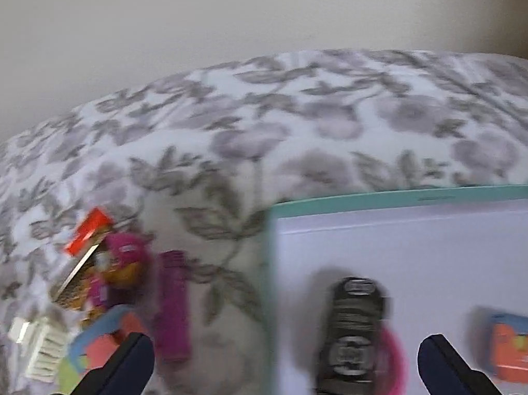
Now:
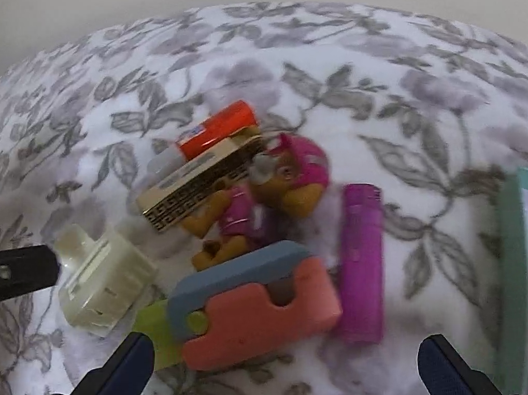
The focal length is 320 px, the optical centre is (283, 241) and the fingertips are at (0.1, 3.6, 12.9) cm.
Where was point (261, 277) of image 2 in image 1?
[108, 330]
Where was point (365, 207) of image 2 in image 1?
[170, 268]
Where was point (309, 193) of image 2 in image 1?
[129, 271]
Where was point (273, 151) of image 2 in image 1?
[105, 248]
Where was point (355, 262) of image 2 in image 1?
[166, 308]
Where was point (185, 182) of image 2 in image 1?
[73, 275]
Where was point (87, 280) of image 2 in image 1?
[32, 349]
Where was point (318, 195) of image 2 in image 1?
[139, 269]
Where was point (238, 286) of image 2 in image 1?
[98, 337]
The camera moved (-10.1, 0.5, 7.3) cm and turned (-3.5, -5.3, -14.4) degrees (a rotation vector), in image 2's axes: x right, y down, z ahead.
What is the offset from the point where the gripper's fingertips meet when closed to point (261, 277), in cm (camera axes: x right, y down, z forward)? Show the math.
Same point in image 1: (108, 330)
Lens distortion: too large to triangulate
Estimated depth ≈ 12.6 cm
Right of the camera = (x - centre x) × depth / focal length = (261 - 283) × 12.6 / 320 = -0.9 cm
Down from the camera = (y - centre y) × depth / focal length = (277 - 241) × 12.6 / 320 = 1.4 cm
Offset = (right, down, depth) - fingertips = (-0.9, 1.4, 12.6) - (0.1, 3.6, 12.9) = (-1.0, -2.2, -0.3) cm
Between the fingers? no
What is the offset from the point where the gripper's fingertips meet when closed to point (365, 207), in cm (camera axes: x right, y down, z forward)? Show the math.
Same point in image 1: (170, 268)
Lens distortion: small
Corrected for the turn = (170, 268) rotated by (3.5, 5.3, 14.4) degrees = (201, 224)
Parallax in x = 201 - 365 = -164 px
Pixels from centre = 201 - 283 = -82 px
Depth = (focal length × move right - pixels from centre × move ahead) / parallax = (320 × (-10.1) - (-82) × 7.3) / (-164) = (-3232 - (-598.6)) / (-164) = -2633.4 / (-164) = 16.1 cm
Right of the camera = (x - centre x) × depth / focal length = (365 - 283) × 16.1 / 320 = 4.1 cm
Down from the camera = (y - centre y) × depth / focal length = (207 - 241) × 16.1 / 320 = -1.7 cm
Offset = (right, down, depth) - fingertips = (4.1, -1.7, 16.1) - (0.1, 3.6, 12.9) = (4.0, -5.3, 3.2) cm
Between the fingers? no
